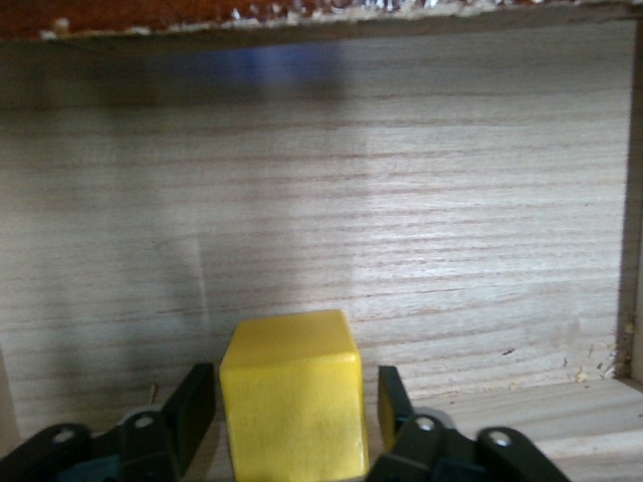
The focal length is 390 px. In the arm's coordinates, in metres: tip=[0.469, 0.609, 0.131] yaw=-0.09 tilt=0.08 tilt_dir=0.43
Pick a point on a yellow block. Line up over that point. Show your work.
Yellow block: at (291, 369)
Going straight down, the gripper lands at: (298, 384)
Offset right in the image ≈ -0.002 m
Offset up in the image ≈ 0.020 m
Image right, in the arm's axes = (cos(yaw), sin(yaw)) = (cos(-0.09), sin(-0.09)) = (0.996, -0.090)
Image up, in the arm's axes = (-sin(yaw), cos(yaw)) = (0.090, 0.996)
Move = offset right × image right + offset up × image up = -0.002 × (0.996, -0.090) + 0.020 × (0.090, 0.996) = (0.000, 0.020) m
Target = tip + move = (0.469, 0.609) + (0.000, 0.020) = (0.469, 0.629) m
Length of the move = √(0.000² + 0.020²) = 0.02000 m
Lined up before the move (within 0.02 m)? 0.02000 ≥ 0.02, so no
